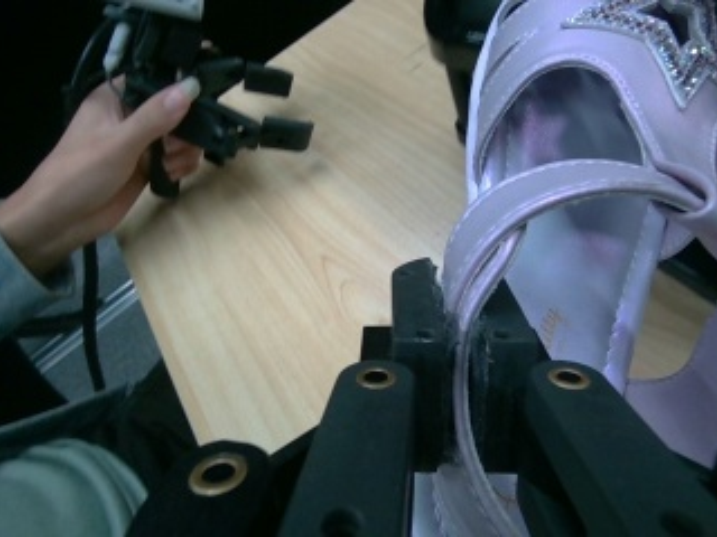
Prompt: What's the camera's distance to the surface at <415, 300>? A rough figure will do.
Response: From the lens, the surface at <415, 300> is about 9 cm away.

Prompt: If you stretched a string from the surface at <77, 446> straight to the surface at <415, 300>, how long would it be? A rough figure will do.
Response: The real-world distance between the surface at <77, 446> and the surface at <415, 300> is approximately 35 cm.

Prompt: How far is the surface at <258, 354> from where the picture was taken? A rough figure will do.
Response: The z-distance from the camera to the surface at <258, 354> is 31 cm.

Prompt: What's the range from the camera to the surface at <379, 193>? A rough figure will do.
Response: Looking through the camera, the surface at <379, 193> is about 35 cm away.

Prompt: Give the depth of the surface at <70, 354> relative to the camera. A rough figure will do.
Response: The depth of the surface at <70, 354> is 143 cm.

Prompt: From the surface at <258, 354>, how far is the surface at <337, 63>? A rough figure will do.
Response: The surface at <258, 354> and the surface at <337, 63> sit about 30 cm from each other.

